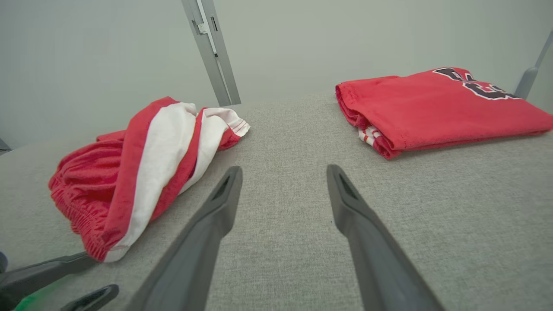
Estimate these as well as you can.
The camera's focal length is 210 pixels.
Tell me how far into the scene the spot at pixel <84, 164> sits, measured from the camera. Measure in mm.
191 mm from the camera.
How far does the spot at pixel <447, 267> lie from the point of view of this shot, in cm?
Roughly 13.6 cm.
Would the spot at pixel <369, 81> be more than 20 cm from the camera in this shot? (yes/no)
yes
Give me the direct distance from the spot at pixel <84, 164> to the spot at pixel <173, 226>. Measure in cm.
10.1 cm or so.
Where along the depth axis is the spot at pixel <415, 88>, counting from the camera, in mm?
Roughly 275 mm from the viewpoint.
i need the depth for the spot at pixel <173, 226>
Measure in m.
Somewhere near 0.190 m.
